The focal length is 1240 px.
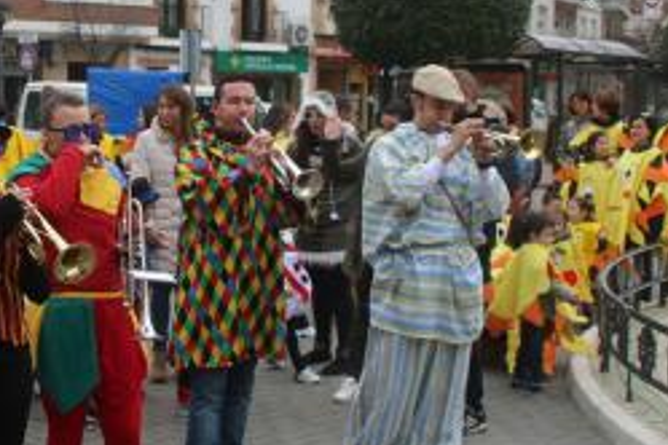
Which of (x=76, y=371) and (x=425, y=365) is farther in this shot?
(x=425, y=365)

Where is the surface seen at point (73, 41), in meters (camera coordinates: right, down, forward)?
(-6.37, -4.45, 29.74)

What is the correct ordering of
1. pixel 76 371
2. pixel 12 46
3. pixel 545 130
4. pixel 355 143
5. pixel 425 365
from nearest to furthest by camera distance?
pixel 76 371
pixel 425 365
pixel 355 143
pixel 545 130
pixel 12 46

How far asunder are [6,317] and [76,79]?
2805 centimetres

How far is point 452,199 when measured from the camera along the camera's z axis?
5.98 meters

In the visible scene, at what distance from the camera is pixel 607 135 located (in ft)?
37.5

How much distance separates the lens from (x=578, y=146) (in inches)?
468

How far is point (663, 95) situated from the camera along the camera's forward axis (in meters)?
27.7

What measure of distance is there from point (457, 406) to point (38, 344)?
7.13 feet

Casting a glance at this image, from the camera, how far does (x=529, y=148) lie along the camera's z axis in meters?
11.1

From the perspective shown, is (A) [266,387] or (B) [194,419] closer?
(B) [194,419]

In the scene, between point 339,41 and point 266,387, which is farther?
point 339,41

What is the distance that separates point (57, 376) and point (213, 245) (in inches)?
43.1

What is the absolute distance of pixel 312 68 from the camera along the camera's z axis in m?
38.3

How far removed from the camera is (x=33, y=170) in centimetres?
591

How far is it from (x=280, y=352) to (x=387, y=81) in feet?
82.1

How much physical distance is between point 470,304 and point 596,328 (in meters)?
3.68

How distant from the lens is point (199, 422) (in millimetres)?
5604

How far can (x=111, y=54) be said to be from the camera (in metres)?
30.6

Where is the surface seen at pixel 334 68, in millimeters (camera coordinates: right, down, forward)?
(-7, -5007, 40279)

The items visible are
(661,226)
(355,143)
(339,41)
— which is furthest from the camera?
(339,41)

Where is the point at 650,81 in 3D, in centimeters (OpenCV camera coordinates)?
(644, -293, 2647)

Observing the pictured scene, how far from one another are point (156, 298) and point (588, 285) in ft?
11.7
